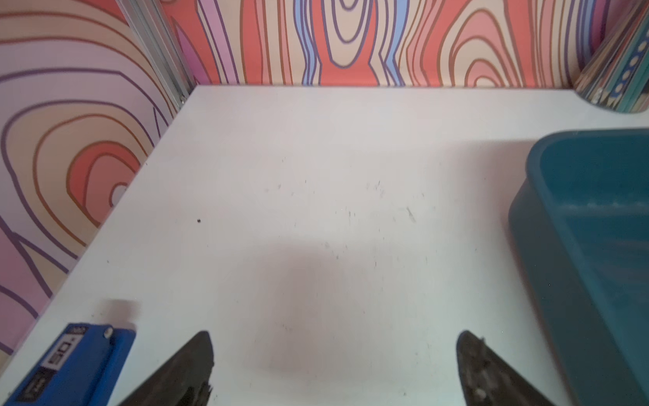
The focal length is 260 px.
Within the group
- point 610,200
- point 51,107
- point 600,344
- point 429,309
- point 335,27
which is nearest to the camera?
point 600,344

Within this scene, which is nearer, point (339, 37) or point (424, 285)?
point (424, 285)

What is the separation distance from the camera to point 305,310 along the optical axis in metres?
0.207

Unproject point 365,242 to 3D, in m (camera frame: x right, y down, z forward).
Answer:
(0.038, 0.033, 0.238)

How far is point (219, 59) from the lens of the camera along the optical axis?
416 mm

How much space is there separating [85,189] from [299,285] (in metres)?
0.252

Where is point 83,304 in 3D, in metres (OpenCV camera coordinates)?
(-0.201, 0.079, 0.223)

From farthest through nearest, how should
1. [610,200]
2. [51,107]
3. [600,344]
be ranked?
[51,107] > [610,200] > [600,344]

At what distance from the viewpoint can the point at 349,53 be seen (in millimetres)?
385

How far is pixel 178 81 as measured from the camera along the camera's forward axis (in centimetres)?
40.7

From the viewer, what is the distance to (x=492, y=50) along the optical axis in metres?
0.357

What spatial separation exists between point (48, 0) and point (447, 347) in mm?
458

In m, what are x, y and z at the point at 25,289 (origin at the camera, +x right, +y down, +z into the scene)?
(-0.256, 0.069, 0.229)

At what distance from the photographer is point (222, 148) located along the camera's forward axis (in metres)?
0.325

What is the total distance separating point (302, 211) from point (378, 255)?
0.085 metres

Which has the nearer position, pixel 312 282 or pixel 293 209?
pixel 312 282

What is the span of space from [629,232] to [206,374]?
13.31 inches

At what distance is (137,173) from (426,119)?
36.1 cm

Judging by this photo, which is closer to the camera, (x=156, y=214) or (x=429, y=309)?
(x=429, y=309)

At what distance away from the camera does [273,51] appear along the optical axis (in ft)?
1.308

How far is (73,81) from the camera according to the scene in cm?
27.2

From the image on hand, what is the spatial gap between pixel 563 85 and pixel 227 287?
0.504m

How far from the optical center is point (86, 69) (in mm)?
286
